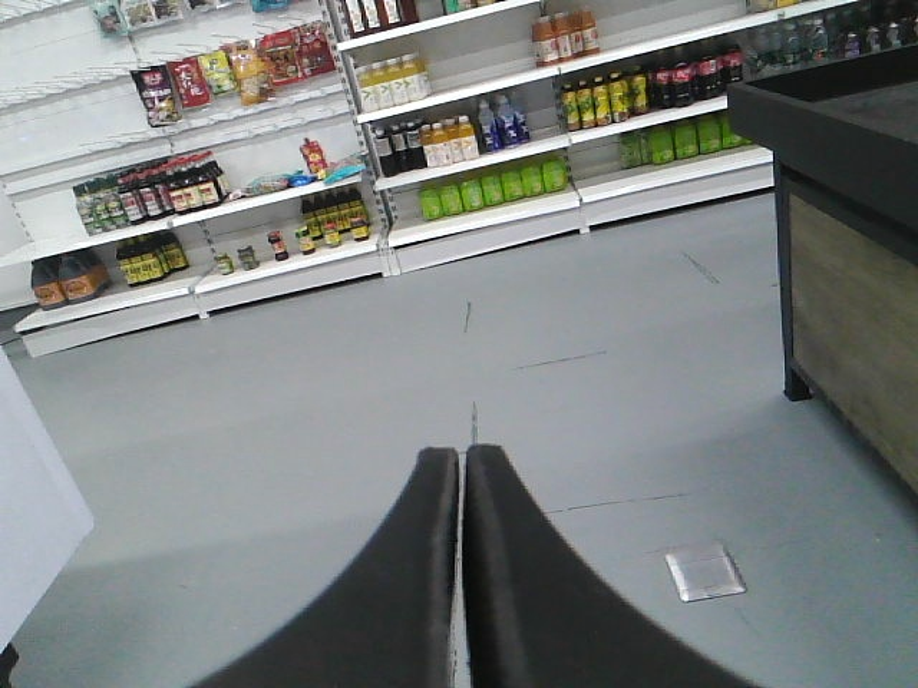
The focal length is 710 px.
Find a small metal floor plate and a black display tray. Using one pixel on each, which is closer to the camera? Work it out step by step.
Small metal floor plate: pixel (703, 569), depth ≈ 131.0 cm
Black display tray: pixel (836, 122), depth ≈ 107.2 cm
Comparison: 107.2 < 131.0
Answer: black display tray
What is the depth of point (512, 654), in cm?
6.4
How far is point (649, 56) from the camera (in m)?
3.22
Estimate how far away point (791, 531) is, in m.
1.35
